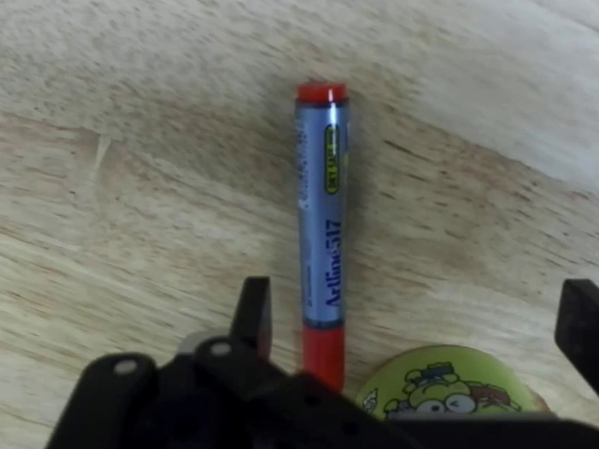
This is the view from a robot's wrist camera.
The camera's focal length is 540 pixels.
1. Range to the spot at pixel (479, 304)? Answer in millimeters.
224 millimeters
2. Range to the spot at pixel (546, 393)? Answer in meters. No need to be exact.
0.24 meters
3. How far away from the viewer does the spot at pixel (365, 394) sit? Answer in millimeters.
231 millimeters
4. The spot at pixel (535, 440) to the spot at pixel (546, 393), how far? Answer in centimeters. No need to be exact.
17 centimeters
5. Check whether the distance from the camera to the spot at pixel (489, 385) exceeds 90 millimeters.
yes
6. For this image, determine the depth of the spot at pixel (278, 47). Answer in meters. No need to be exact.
0.19 meters
